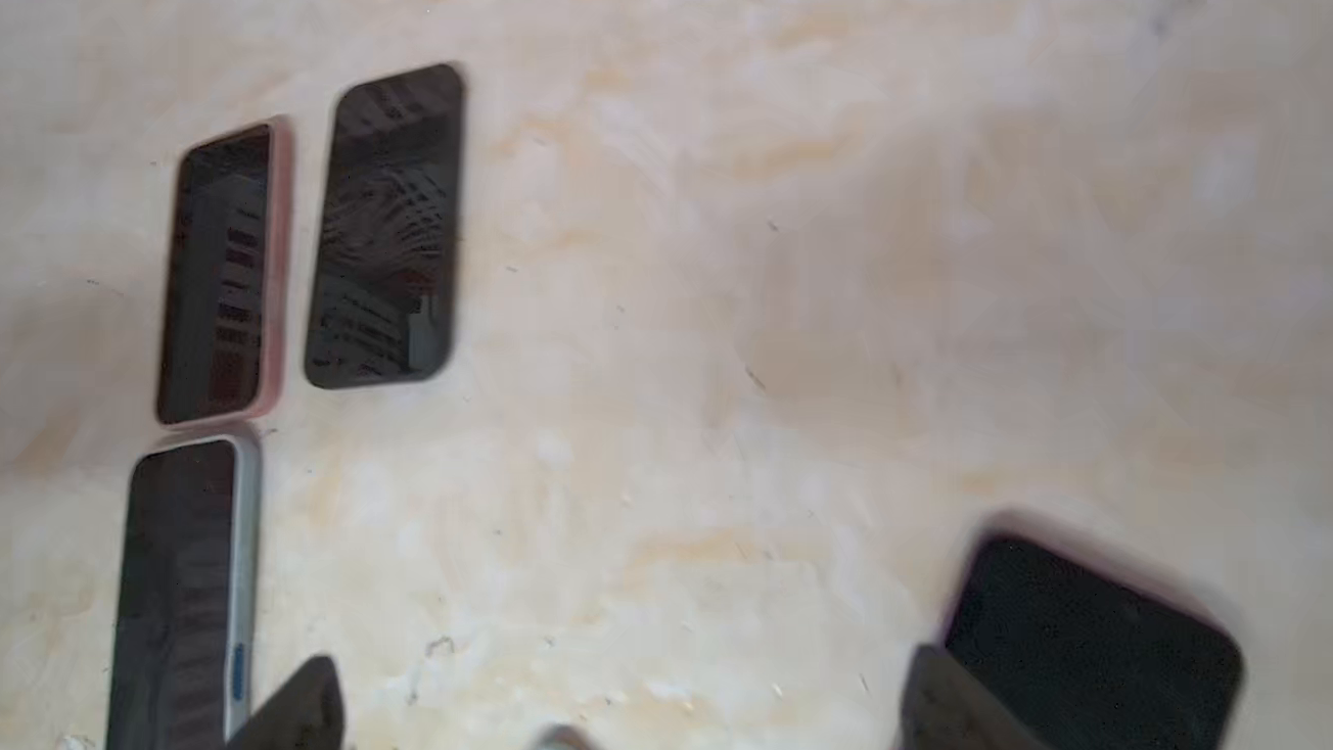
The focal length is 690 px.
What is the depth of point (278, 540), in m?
0.313
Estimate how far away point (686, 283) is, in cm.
27.6
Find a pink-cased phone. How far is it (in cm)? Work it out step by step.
Position in the image: (237, 175)
Edges: (216, 424), (239, 129)
Apparent span = √((239 - 216)² + (424 - 129)²) = 296 px
Physical span ≈ 14.9 cm
Distance = focal length · physical span / apparent span = 690 · 14.9 / 296 = 34.7 cm
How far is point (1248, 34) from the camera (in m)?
0.231
